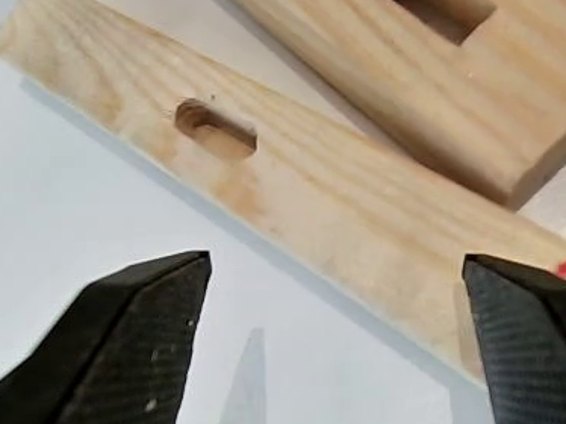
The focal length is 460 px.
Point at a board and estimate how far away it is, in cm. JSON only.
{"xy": [376, 221], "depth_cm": 11.4}
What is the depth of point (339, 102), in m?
0.15
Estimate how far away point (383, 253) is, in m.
0.11
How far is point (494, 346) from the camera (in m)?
0.09
